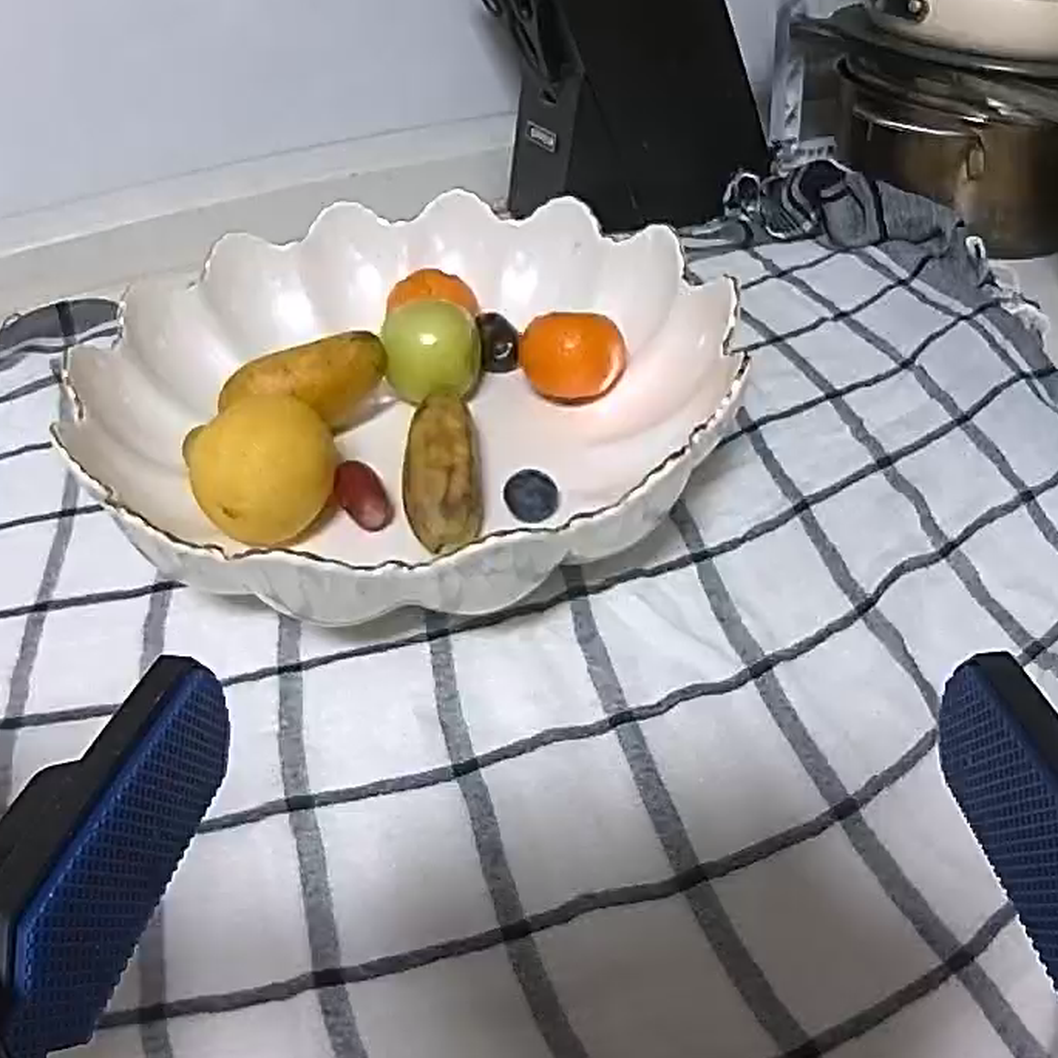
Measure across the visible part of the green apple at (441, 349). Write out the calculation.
True size ≈ 4.3 cm
Endpoints: (384, 357), (481, 344)
Apparent size = √((481 - 384)² + (357 - 344)²) = 98 px
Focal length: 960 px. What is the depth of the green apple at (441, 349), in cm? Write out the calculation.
Depth = focal length · true size / apparent size = 960 · 4.3 / 98 = 42.1 cm
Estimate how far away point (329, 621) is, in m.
0.302
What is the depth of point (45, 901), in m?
0.061
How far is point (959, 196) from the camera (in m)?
0.574
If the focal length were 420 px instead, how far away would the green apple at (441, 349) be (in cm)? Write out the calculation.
Depth = focal length · true size / apparent size = 420 · 4.3 / 98 = 18.4 cm
